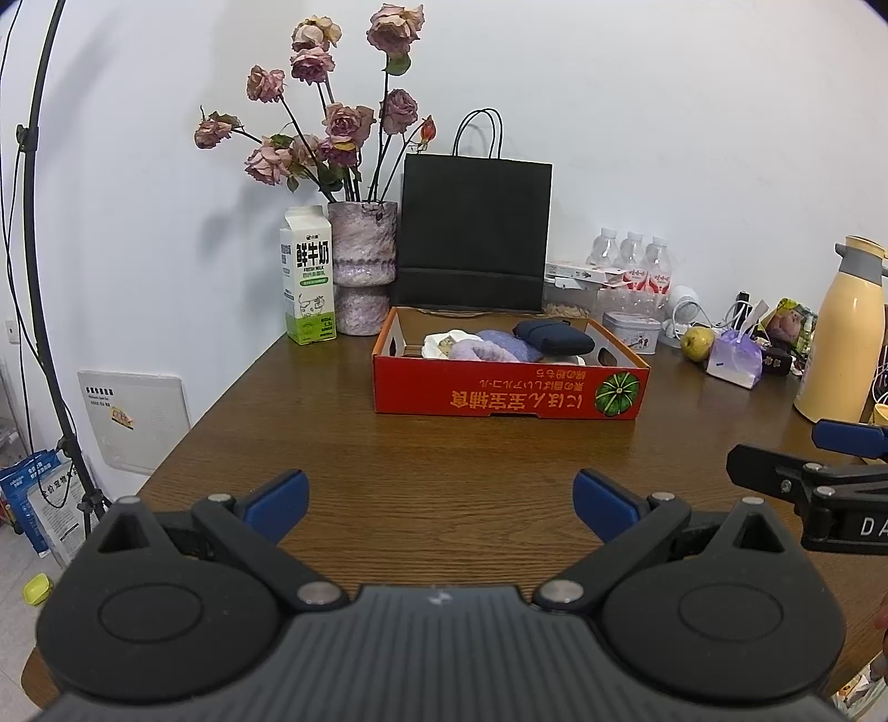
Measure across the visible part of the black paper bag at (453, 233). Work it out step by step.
Real size: about 25.8 cm
Endpoints: (397, 229), (546, 240)
Size in pixels = sqrt((546 - 397)^2 + (240 - 229)^2) = 149 px
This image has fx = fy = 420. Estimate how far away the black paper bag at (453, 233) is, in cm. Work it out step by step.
Distance = focal length * real size / size in pixels = 420 * 25.8 / 149 = 72.7 cm
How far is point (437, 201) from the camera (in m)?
0.662
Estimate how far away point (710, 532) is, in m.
0.078
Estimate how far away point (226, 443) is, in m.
0.396
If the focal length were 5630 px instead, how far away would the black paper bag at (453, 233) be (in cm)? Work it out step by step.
Distance = focal length * real size / size in pixels = 5630 * 25.8 / 149 = 974.9 cm
